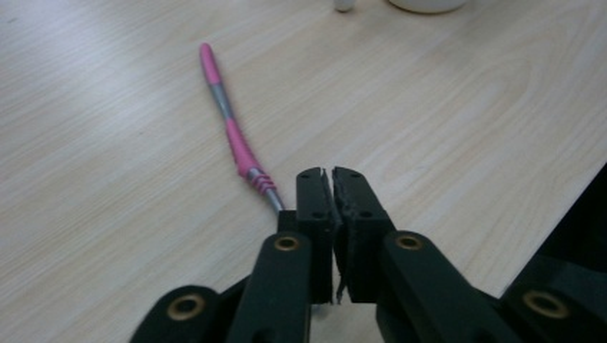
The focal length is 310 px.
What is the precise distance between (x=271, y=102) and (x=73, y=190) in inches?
4.69

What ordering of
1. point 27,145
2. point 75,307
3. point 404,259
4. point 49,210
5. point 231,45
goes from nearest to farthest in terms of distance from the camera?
point 404,259
point 75,307
point 49,210
point 27,145
point 231,45

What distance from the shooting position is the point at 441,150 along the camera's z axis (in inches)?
6.39

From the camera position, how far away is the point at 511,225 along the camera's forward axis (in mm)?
138

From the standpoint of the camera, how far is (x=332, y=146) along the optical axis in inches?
6.66

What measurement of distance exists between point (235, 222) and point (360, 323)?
0.070 metres

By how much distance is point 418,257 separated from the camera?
0.064m

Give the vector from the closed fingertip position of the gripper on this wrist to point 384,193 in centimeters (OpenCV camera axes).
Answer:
(2.9, 0.4, 3.9)

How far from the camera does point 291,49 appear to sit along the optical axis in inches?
8.60

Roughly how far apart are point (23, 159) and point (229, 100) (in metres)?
0.124

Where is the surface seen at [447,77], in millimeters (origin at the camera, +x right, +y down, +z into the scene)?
(90, -58, 191)

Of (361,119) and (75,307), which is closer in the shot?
(75,307)

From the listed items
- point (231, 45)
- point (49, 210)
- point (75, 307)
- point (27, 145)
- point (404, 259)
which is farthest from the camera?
point (231, 45)

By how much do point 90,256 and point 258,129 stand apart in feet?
0.341

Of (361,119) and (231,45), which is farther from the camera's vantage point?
(231,45)

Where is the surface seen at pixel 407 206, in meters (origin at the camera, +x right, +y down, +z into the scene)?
(0.050, 0.017, 0.147)

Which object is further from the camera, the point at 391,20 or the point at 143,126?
the point at 391,20

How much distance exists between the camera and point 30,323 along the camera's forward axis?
128 millimetres

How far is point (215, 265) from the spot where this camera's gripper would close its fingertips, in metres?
0.065

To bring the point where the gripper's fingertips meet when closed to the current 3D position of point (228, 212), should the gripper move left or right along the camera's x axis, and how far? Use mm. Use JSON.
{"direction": "left", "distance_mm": 47}

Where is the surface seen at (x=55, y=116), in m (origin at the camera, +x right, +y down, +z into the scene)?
(-0.159, -0.035, 0.198)

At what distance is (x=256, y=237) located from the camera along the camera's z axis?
0.469 ft

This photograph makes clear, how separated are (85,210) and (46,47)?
17.4 centimetres

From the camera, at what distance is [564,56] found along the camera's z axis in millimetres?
193

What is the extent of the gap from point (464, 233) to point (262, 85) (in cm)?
14.3

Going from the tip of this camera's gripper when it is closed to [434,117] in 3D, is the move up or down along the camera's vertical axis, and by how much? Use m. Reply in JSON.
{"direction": "up", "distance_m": 0.037}

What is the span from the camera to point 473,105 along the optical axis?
17.8 centimetres
